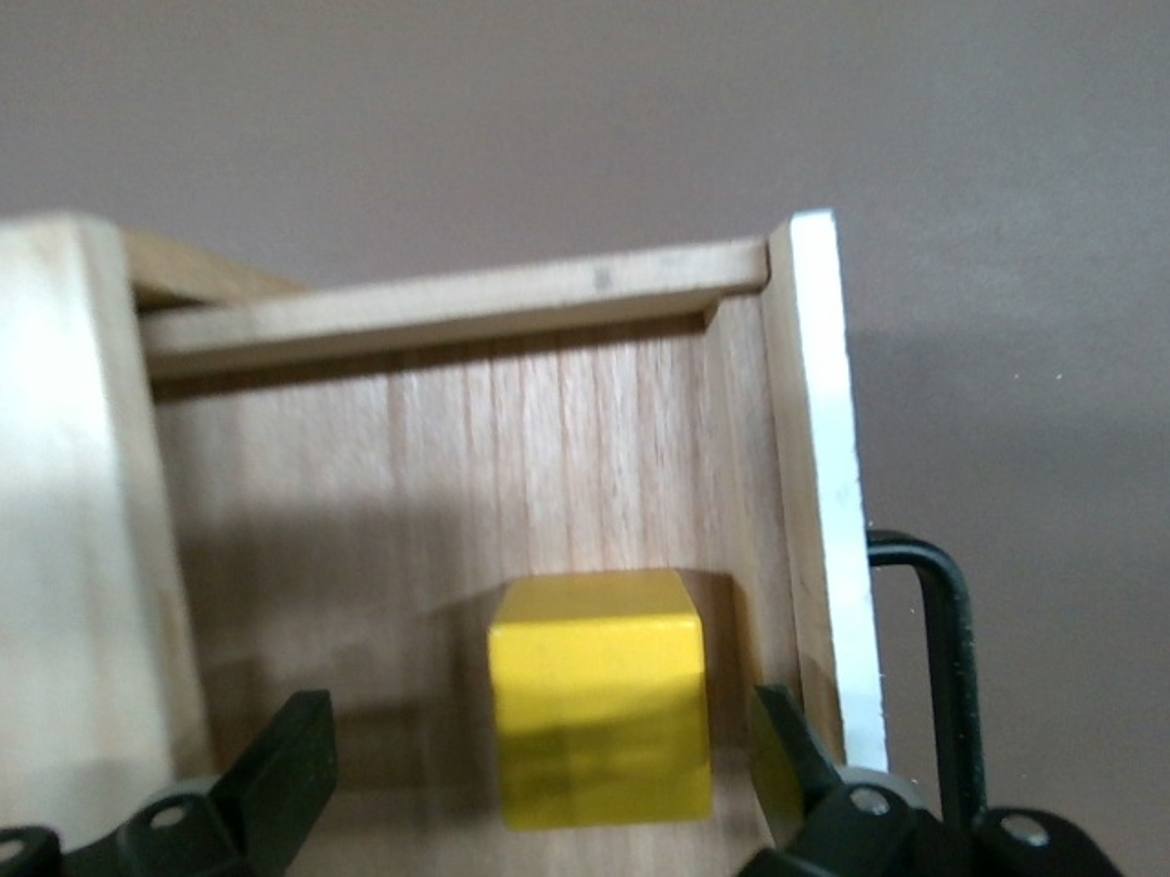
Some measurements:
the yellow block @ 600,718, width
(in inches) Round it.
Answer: 2 in
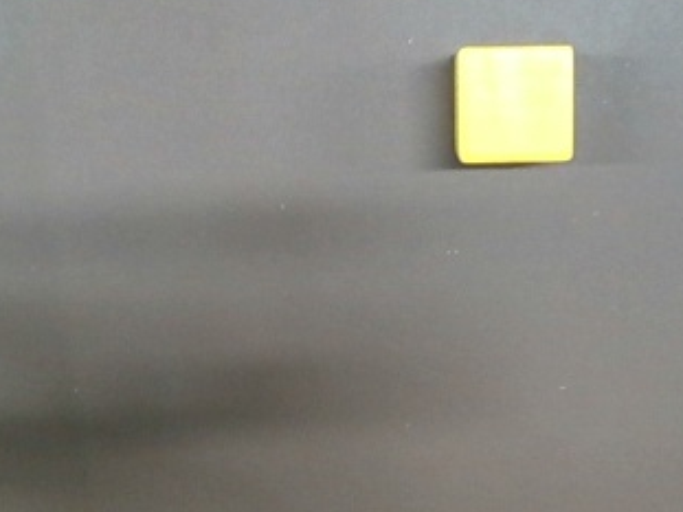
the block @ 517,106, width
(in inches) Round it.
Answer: 2 in
